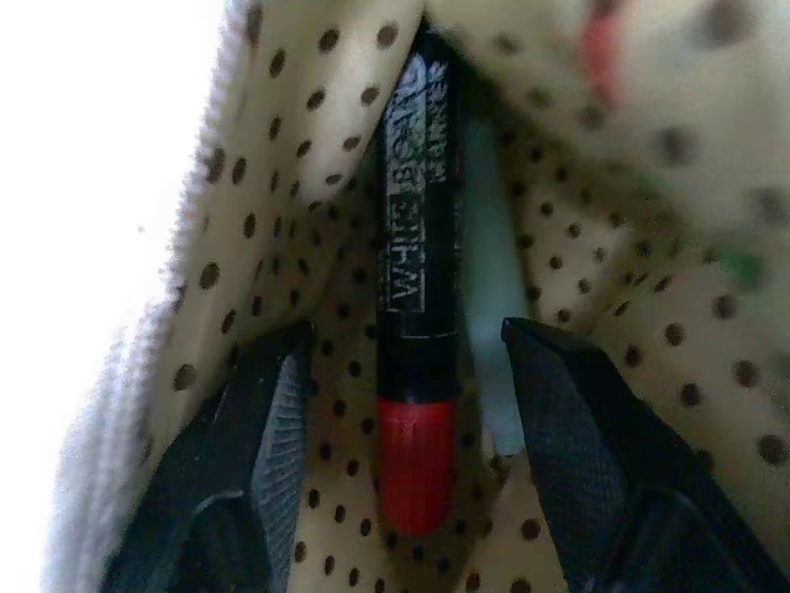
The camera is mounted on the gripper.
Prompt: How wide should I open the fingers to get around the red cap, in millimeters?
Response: About 17mm across.

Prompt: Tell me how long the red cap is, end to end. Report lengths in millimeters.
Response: It's about 30mm long.

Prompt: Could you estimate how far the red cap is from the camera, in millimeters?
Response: Estimated at 112mm.

